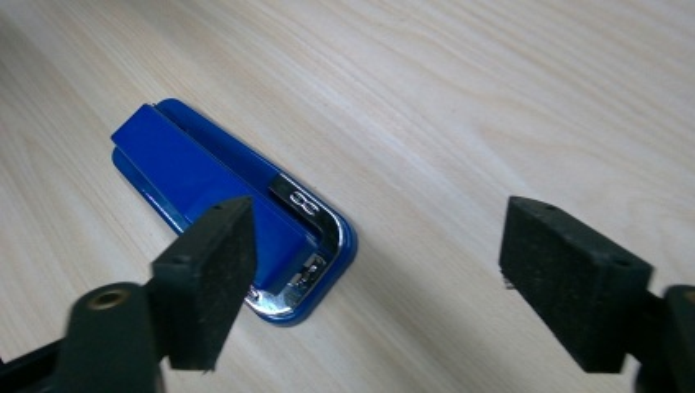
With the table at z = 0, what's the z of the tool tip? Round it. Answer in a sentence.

I'd estimate 2 inches.

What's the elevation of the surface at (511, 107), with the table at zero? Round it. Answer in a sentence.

Its height is 0 inches.

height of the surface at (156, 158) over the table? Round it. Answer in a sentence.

It's 1 inch up.

